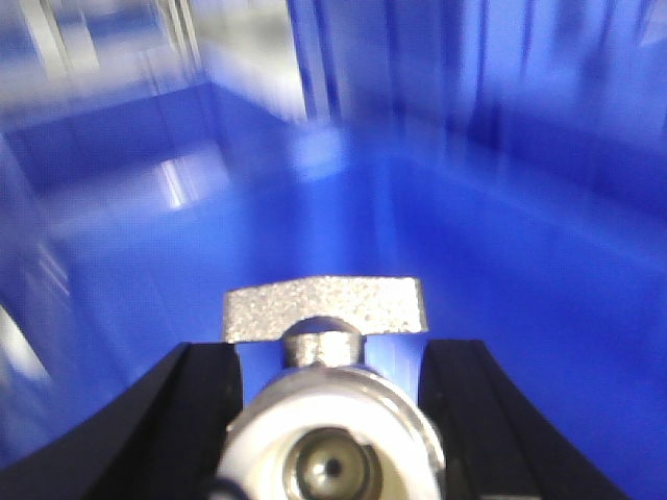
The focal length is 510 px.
What's the as-the-crow-flies distance from the surface at (467,368) to the surface at (239,471)? In inches, please.
1.8 inches
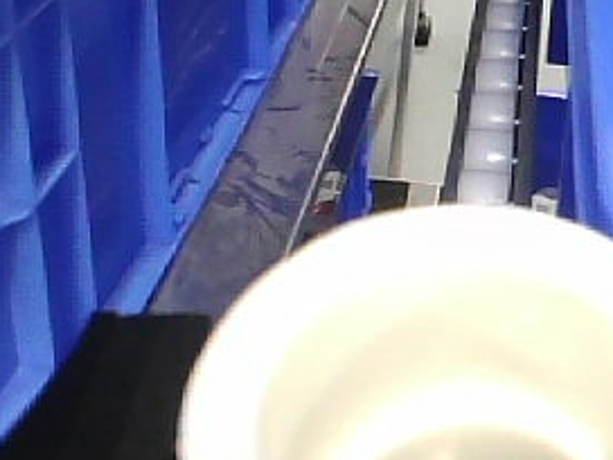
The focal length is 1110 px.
What's the as-the-crow-flies distance from the surface at (560,456) to the surface at (16,260)? In inches, please.
9.1 inches
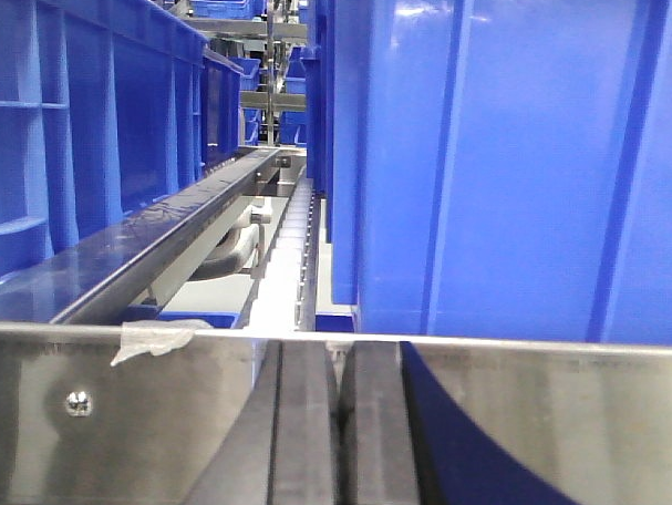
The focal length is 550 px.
What's the as-the-crow-flies distance from the surface at (529,173) to the surface at (269,368)? In inches, please.
5.6 inches
